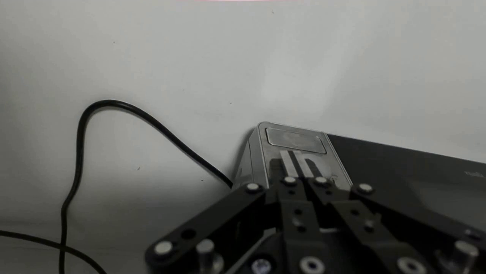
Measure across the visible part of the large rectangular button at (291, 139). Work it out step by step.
Actual size ≈ 6.0 cm
Opposite edges: (266, 135), (323, 145)
Size in the image = √((323 − 266)² + (145 − 135)²) = 58 px
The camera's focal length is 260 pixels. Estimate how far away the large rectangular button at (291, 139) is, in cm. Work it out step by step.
Depth = focal length × actual size ÷ size in the image = 260 × 6.0 ÷ 58 = 26.9 cm
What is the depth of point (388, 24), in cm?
23.2
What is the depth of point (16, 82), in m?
0.249
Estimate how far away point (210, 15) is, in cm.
22.1
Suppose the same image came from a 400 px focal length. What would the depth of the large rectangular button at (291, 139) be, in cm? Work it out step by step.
Depth = focal length × actual size ÷ size in the image = 400 × 6.0 ÷ 58 = 41.4 cm
